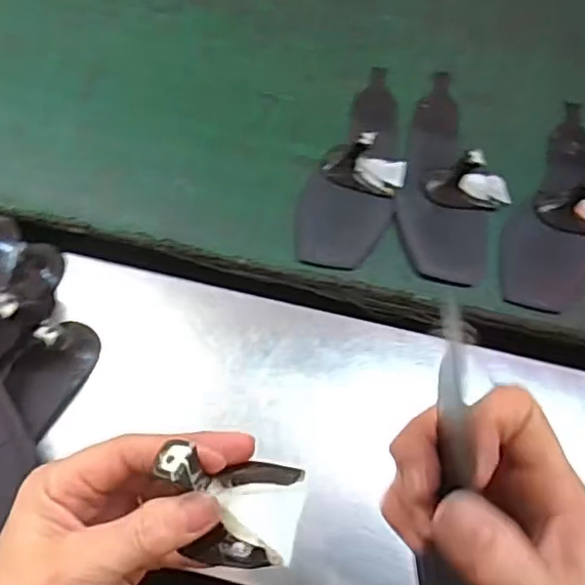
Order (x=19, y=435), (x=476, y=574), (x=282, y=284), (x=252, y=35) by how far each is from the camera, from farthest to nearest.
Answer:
(x=252, y=35), (x=282, y=284), (x=19, y=435), (x=476, y=574)

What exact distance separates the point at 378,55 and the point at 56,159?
0.338 meters

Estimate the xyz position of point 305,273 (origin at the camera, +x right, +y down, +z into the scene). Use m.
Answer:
(0.011, -0.016, 0.522)

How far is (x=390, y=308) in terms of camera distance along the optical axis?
0.518 m

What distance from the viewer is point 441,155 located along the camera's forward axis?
58.1cm

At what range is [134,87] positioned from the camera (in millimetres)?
601

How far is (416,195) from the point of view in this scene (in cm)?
55.3

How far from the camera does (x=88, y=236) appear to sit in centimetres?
52.4

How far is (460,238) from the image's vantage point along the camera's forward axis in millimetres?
542

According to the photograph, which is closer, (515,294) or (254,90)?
(515,294)

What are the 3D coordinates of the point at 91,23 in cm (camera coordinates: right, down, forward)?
(-20.5, -27.6, 63.3)

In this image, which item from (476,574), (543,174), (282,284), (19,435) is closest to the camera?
(476,574)

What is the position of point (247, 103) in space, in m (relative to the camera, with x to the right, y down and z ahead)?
(-0.043, -0.180, 0.596)

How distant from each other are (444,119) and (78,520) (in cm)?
49.1

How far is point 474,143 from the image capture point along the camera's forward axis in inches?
23.55

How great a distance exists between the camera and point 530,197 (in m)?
0.557

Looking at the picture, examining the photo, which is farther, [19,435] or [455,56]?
[455,56]

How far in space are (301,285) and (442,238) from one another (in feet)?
0.422

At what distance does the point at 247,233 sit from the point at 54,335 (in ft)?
0.618

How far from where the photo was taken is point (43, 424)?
42.9cm

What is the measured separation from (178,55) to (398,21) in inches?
9.51

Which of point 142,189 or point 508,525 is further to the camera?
point 142,189

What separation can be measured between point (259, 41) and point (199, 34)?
62 mm
